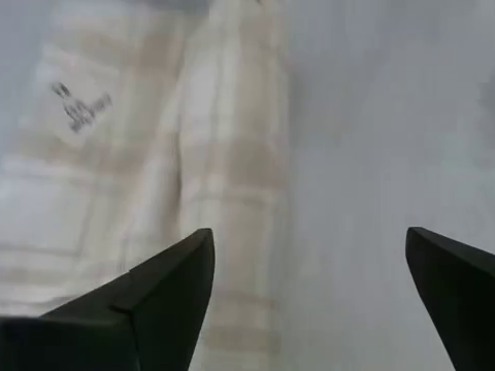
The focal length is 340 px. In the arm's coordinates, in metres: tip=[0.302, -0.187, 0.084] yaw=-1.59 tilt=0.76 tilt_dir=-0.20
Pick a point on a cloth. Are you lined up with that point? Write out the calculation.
Cloth: at (173, 169)
Going straight down, the gripper lands at: (269, 284)
Gap right in the picture ≈ -0.061 m
Gap up in the picture ≈ 0.066 m
Picture right, in the arm's axes = (cos(yaw), sin(yaw)) = (cos(-1.59), sin(-1.59)) = (-0.019, -1.000)
Picture up, in the arm's axes = (-sin(yaw), cos(yaw)) = (1.000, -0.019)
Move = gap right × picture right + gap up × picture up = -0.061 × (-0.019, -1.000) + 0.066 × (1.000, -0.019) = (0.067, 0.060) m
Goal = tip + move = (0.302, -0.187) + (0.067, 0.060) = (0.369, -0.127) m
Length of the move = √(0.067² + 0.060²) = 0.090 m
Lined up (within 0.02 m)? 0.090 ≥ 0.02, so no
